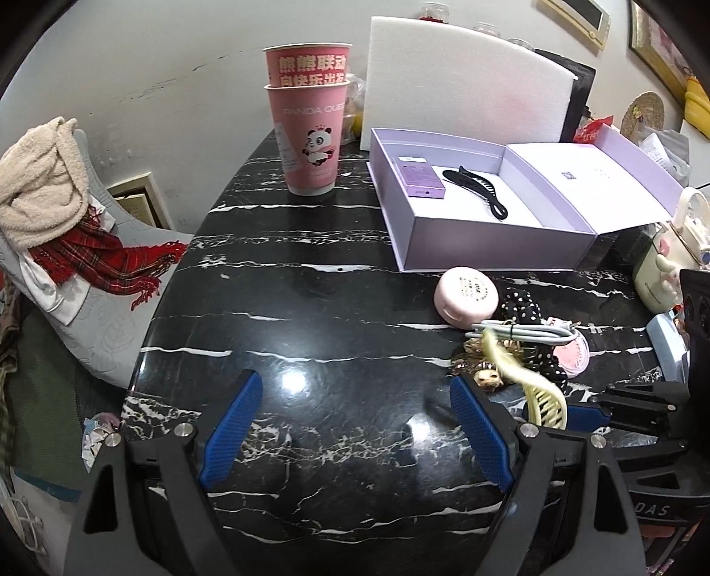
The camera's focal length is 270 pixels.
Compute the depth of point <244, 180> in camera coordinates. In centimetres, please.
32.6 centimeters
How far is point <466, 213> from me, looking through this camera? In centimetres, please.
28.4 centimeters
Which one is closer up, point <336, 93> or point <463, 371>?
Point <463, 371>
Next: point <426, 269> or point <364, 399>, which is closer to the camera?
Point <364, 399>
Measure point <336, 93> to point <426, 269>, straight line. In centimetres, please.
18.9 centimeters
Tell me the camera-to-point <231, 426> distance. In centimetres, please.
7.7 centimeters
